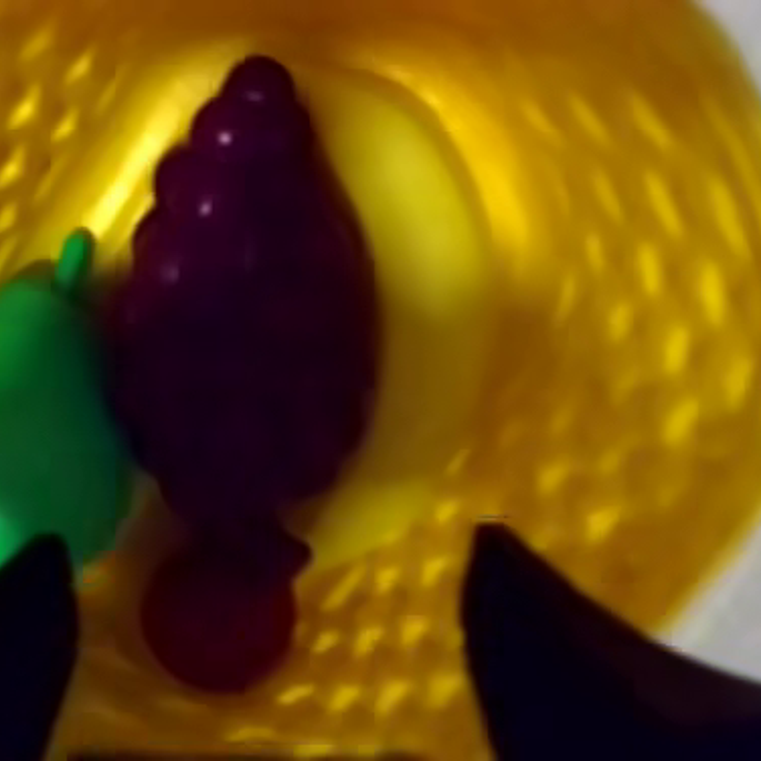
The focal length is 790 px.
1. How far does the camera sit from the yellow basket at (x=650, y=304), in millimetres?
approximately 178 millimetres
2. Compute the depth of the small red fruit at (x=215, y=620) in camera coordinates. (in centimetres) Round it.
approximately 20 centimetres
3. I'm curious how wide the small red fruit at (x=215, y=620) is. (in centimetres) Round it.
approximately 4 centimetres
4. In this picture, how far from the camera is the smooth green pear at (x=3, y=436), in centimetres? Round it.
approximately 17 centimetres
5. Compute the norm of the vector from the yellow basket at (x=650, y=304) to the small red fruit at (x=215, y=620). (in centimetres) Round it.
approximately 14 centimetres
